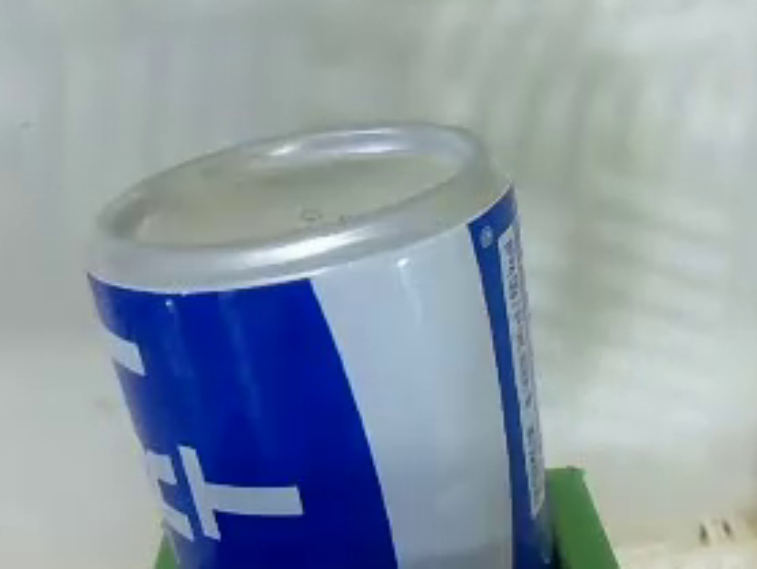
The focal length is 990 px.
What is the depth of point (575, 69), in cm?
21.2
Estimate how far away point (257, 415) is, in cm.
10.1
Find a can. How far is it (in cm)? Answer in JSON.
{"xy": [309, 298], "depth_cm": 9.7}
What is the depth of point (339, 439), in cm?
10.1
